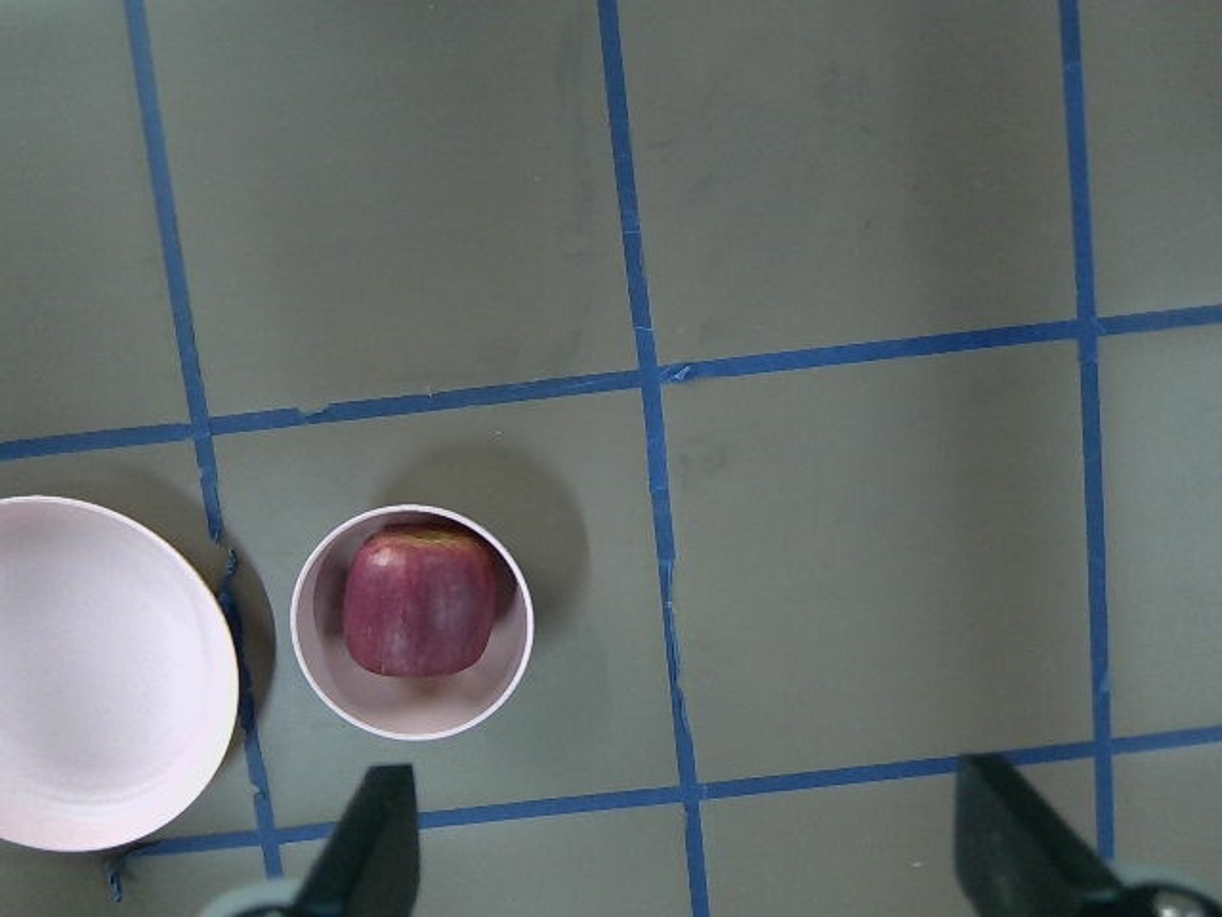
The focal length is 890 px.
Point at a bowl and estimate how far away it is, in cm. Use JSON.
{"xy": [443, 705], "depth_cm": 46.7}
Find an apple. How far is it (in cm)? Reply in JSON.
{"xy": [422, 581], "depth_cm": 43.2}
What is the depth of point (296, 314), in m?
0.48
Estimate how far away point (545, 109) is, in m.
0.46
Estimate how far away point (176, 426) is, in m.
0.48
